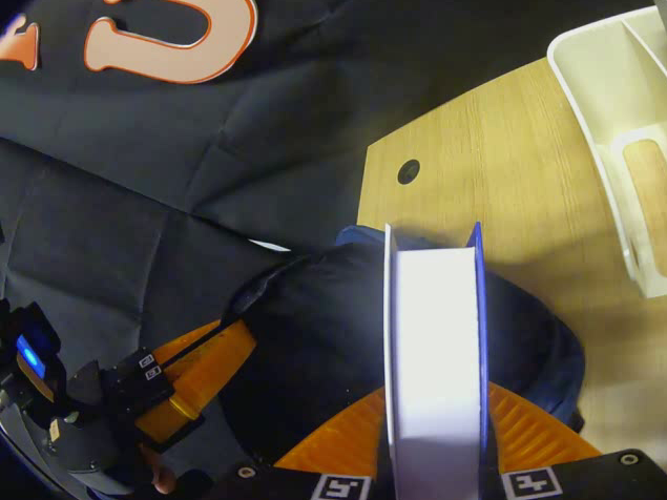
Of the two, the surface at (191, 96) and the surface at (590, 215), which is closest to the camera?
Between the surface at (191, 96) and the surface at (590, 215), the one that comes first in depth is the surface at (590, 215).
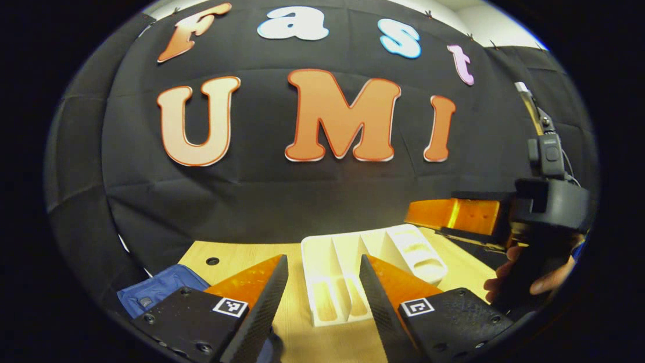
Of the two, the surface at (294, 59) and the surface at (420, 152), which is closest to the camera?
Between the surface at (294, 59) and the surface at (420, 152), the one that comes first in depth is the surface at (294, 59).
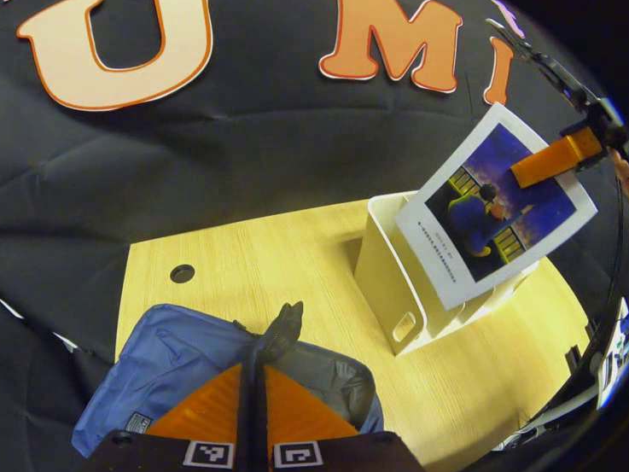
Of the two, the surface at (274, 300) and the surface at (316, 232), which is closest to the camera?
Between the surface at (274, 300) and the surface at (316, 232), the one that comes first in depth is the surface at (274, 300).
